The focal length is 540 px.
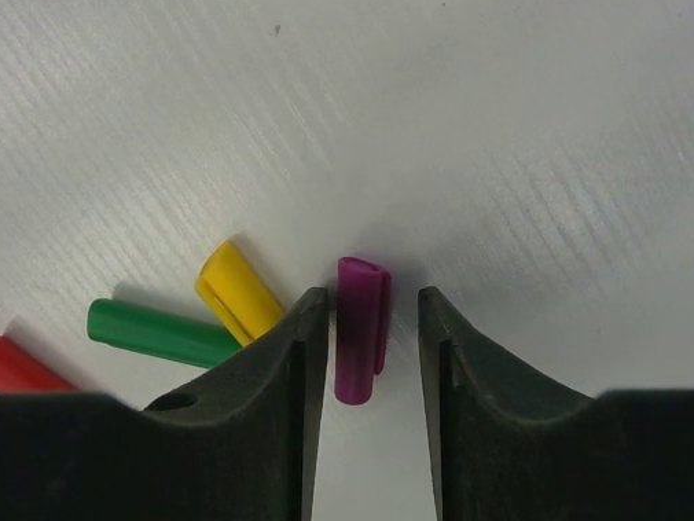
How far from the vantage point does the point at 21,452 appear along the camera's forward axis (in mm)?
35

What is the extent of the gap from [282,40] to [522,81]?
61mm

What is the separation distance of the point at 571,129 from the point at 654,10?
0.034 m

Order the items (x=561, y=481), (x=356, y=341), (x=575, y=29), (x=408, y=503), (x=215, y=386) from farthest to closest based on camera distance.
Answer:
1. (x=408, y=503)
2. (x=356, y=341)
3. (x=575, y=29)
4. (x=215, y=386)
5. (x=561, y=481)

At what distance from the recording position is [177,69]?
0.442 ft

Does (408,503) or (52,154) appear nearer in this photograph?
(52,154)

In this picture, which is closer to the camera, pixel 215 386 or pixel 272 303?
pixel 215 386

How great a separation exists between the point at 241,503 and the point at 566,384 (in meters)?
0.123

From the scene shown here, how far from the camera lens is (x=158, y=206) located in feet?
0.481

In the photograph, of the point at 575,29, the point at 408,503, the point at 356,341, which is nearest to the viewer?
the point at 575,29

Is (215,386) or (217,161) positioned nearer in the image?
(215,386)

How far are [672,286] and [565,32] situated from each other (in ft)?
0.253

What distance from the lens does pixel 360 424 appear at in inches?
6.53

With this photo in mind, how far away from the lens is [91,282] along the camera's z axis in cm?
15.4

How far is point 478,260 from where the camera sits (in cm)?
14.8

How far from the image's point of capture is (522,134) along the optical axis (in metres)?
0.136

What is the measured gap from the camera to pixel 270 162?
0.142 metres

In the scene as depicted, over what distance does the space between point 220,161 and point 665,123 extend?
0.116m

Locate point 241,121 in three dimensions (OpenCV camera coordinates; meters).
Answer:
(-0.027, -0.036, 0.138)

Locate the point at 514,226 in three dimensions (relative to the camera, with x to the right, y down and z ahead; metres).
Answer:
(0.046, -0.009, 0.144)

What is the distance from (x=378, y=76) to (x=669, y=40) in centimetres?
7.3

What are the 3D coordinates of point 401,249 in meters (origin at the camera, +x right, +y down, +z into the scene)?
(0.015, -0.003, 0.148)

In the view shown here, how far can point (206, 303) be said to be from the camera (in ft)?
0.488
